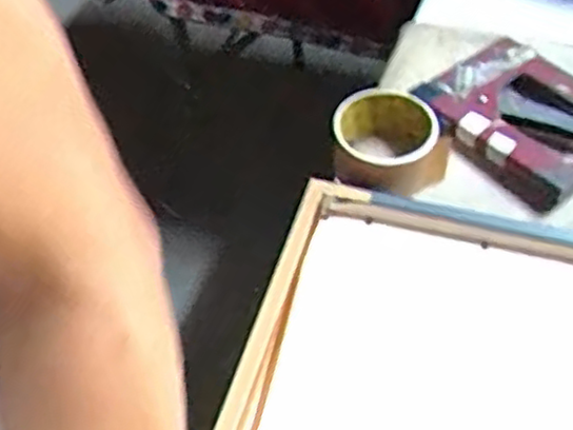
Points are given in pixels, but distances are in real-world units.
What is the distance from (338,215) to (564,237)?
0.560 ft

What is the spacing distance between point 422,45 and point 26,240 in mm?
590

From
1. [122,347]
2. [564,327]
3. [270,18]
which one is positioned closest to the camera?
[122,347]

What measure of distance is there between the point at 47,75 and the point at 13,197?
38 millimetres

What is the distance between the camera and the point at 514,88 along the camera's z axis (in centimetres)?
66.1

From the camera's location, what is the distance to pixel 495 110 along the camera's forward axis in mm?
645

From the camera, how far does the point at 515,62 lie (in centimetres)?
68.7

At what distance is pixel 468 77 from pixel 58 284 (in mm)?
520

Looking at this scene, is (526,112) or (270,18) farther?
(270,18)

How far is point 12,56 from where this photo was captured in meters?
0.218

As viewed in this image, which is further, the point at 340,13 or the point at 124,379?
the point at 340,13

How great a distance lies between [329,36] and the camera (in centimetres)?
101.6

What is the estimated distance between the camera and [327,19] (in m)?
1.029

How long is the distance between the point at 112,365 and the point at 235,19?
0.852 meters

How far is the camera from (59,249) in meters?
0.244

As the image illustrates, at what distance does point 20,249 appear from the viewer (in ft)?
0.779

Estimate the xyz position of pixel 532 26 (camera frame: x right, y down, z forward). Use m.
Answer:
(0.268, -0.205, 0.823)

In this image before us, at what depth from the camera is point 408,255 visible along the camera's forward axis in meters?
0.611

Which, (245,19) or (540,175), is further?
(245,19)

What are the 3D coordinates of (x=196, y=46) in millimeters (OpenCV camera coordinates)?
(-134, -251, 1140)

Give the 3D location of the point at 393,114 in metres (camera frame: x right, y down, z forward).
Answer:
(0.088, -0.083, 0.627)

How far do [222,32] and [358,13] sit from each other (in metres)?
0.196

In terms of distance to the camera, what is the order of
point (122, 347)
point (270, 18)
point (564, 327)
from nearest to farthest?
point (122, 347) < point (564, 327) < point (270, 18)
